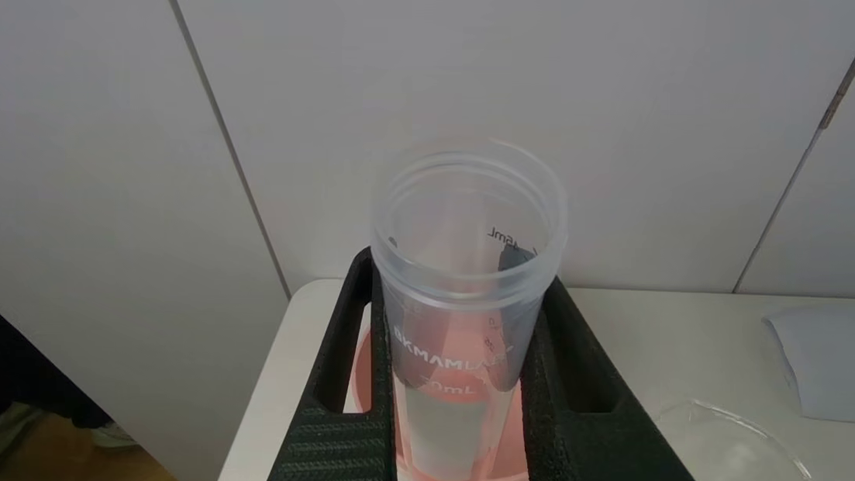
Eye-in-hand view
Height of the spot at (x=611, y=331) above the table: 0.0 cm
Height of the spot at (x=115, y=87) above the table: 20.1 cm
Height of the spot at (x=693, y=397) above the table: 0.0 cm
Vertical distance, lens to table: 34.0 cm
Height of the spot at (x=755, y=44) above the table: 20.5 cm
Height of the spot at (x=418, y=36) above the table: 22.0 cm
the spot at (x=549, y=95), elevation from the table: 17.9 cm
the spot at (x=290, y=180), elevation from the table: 11.7 cm
